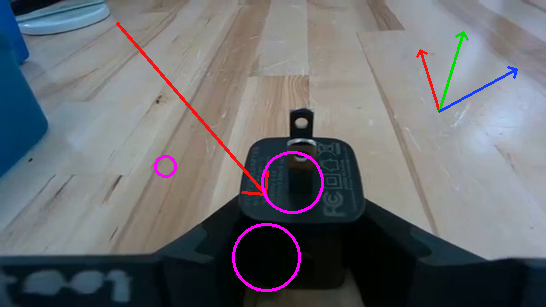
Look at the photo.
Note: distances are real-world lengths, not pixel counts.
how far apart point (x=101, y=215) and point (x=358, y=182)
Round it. Around 11 cm.
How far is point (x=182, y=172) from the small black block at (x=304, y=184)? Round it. Around 8 cm.
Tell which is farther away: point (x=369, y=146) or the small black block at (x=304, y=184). Point (x=369, y=146).
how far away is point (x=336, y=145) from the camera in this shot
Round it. Around 9 cm.
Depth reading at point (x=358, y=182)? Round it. Around 8 cm.
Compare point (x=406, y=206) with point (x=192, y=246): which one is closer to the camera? Point (x=192, y=246).
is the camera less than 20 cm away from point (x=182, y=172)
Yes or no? Yes.
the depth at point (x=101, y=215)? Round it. Around 12 cm.
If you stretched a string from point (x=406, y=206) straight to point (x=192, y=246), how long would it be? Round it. Around 9 cm.
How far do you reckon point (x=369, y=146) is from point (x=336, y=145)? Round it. Around 5 cm.
